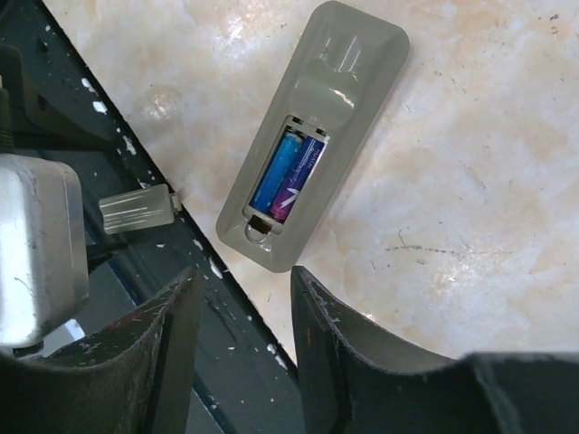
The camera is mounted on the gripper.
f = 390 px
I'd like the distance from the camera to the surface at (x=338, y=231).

In camera coordinates, the surface at (x=338, y=231) has a depth of 214 mm.

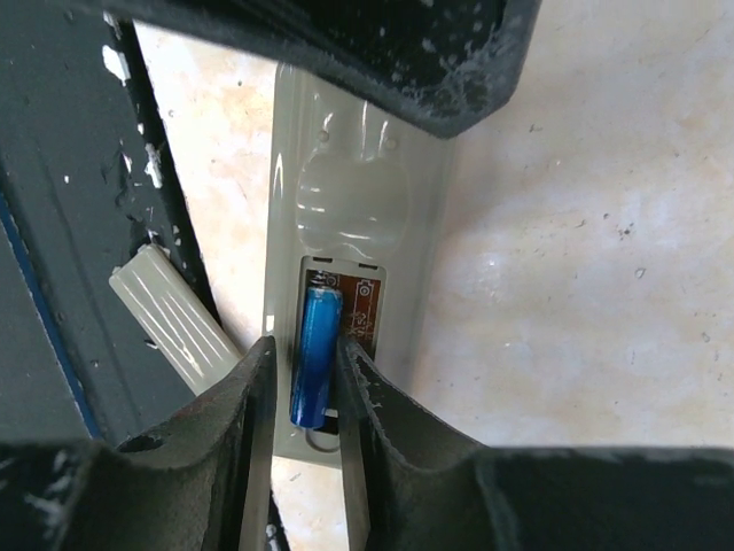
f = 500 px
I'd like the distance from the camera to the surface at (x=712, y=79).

In camera coordinates, the surface at (x=712, y=79) has a depth of 133 mm.

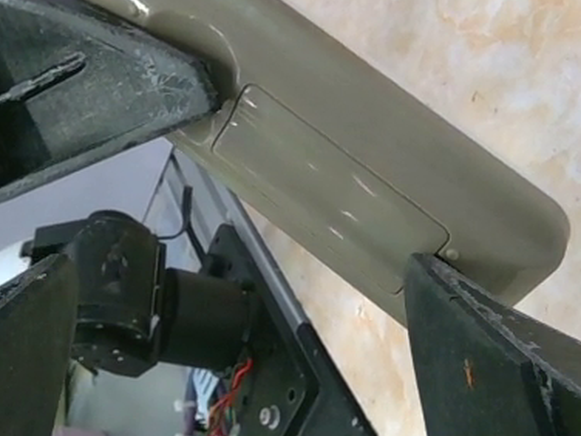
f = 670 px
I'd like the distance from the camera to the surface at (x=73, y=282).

In camera coordinates, the surface at (x=73, y=282) has a depth of 144 mm.

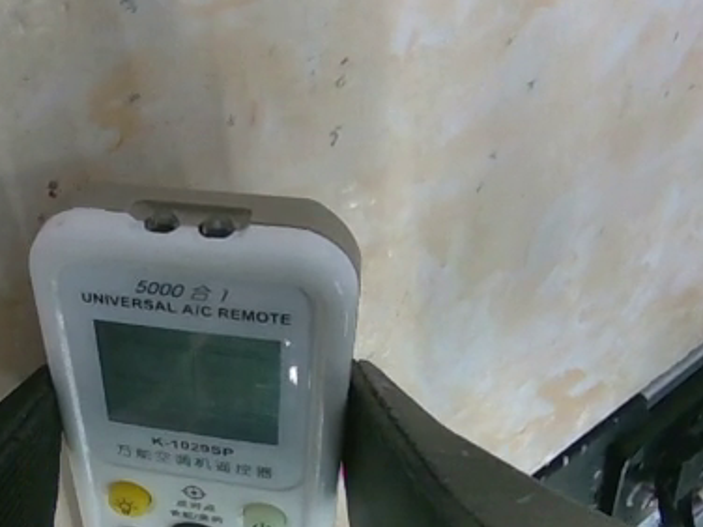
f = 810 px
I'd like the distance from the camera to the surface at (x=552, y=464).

In camera coordinates, the surface at (x=552, y=464) has a depth of 331 mm.

